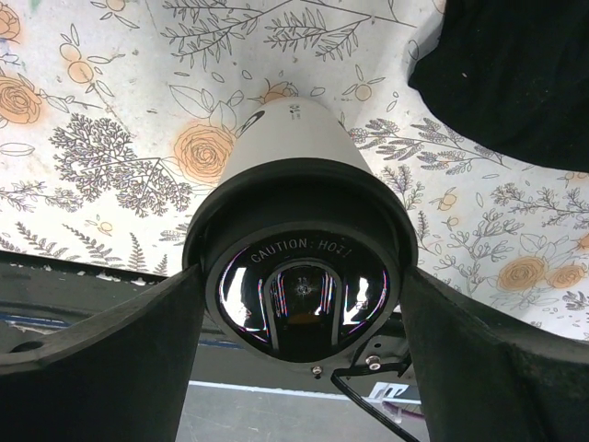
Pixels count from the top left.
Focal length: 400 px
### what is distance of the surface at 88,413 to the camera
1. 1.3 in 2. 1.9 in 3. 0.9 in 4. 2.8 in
4

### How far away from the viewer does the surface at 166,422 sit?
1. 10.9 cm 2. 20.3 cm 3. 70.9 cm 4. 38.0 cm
1

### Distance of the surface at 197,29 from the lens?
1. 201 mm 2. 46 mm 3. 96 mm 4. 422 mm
1

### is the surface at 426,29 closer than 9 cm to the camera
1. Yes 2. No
2

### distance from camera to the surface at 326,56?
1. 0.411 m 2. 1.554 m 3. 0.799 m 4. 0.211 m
4

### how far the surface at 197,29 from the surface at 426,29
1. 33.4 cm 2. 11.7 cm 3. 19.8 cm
2

